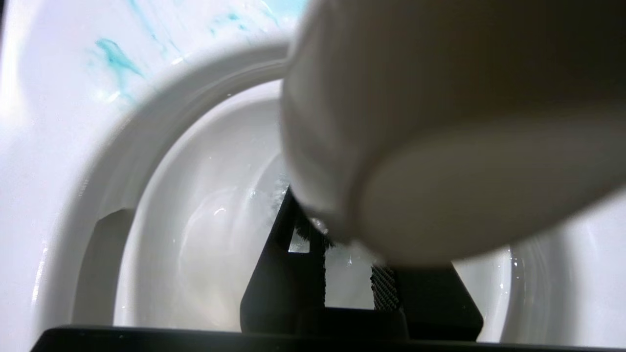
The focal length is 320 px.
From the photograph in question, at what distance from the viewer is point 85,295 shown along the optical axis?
7.96 inches

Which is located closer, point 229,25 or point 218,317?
point 229,25

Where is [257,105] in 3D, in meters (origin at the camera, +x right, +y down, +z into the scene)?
(-0.041, -0.051, 0.229)

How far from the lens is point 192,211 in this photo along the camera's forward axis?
0.907 ft

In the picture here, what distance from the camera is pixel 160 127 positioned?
0.192 metres

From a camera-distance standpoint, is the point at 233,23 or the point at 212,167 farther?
the point at 212,167

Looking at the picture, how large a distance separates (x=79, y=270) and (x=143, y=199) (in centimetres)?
6.0

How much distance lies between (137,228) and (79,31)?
138 mm

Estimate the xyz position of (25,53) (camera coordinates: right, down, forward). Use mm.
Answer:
(-149, -63, 163)

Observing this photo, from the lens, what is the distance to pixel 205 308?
30.2 centimetres

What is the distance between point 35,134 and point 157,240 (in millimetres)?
119

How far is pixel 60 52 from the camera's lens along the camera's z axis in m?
0.162

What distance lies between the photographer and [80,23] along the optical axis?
0.160 m

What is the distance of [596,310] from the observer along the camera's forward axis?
15.6 cm

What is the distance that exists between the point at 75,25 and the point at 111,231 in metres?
0.128

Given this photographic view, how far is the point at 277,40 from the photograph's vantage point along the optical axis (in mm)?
160

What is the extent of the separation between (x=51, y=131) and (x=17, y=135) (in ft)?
0.062

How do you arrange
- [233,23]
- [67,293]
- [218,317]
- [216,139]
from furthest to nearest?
[218,317] → [216,139] → [67,293] → [233,23]

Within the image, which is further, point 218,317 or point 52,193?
point 218,317

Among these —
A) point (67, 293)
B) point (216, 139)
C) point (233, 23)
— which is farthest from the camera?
point (216, 139)

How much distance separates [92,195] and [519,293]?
10.71 inches

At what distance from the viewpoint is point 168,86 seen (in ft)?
0.542

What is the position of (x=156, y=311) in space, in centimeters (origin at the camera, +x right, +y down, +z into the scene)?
(-13.3, 11.5, 26.5)
